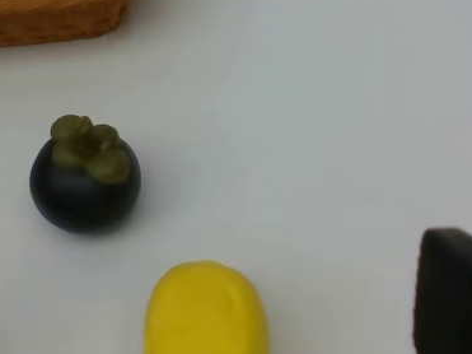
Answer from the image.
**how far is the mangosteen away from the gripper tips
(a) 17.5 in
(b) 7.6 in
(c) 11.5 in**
c

